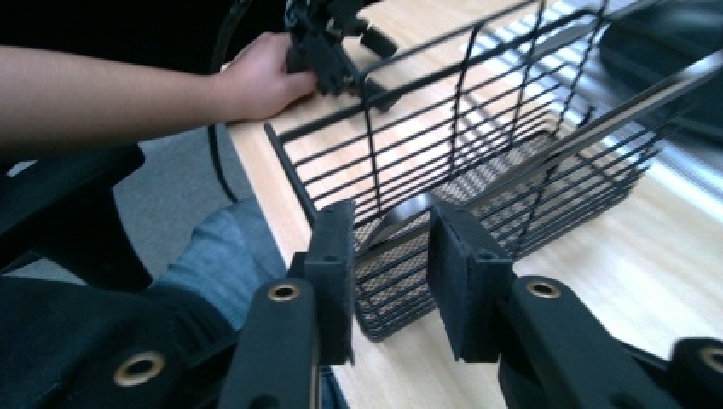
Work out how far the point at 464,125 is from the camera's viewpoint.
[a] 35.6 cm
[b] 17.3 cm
a
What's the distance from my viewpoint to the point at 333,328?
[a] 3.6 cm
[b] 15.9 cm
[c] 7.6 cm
c
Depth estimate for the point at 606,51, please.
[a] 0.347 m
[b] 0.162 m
a
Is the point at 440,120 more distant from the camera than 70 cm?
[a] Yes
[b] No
b
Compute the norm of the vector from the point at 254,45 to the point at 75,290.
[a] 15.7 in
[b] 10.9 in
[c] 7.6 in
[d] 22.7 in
b
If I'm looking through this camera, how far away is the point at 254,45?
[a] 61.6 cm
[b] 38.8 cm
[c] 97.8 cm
b
